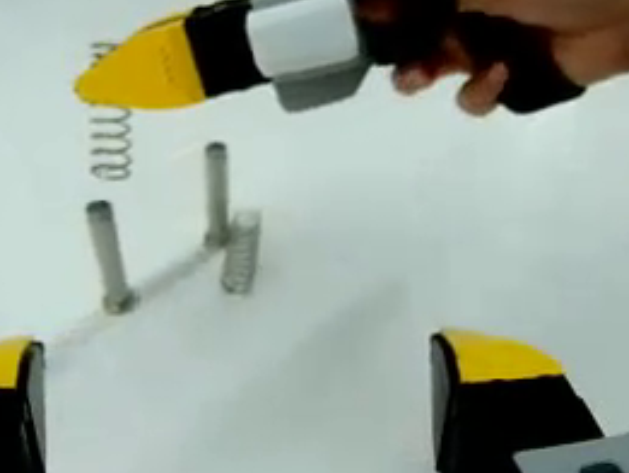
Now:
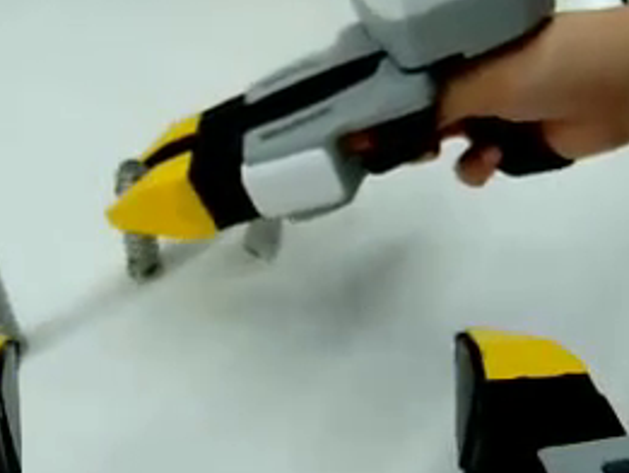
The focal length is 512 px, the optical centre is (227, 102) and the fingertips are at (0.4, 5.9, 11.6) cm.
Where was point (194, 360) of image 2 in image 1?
[177, 391]
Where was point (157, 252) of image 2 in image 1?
[131, 288]
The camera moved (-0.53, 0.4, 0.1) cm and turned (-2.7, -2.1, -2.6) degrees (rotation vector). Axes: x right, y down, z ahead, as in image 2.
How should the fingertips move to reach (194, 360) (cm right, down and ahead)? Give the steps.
Same point in image 1: (177, 391)
Lens distortion: too large to triangulate
Depth ≈ 18.2 cm
Right of the camera ≈ -1.3 cm
Down from the camera ≈ 10.1 cm
From the fingertips = (right, down, depth) - fingertips = (-1.3, 10.1, 18.2) - (0.4, 5.9, 11.6) = (-1.7, 4.2, 6.6) cm
Is that point where the fingertips would close? no
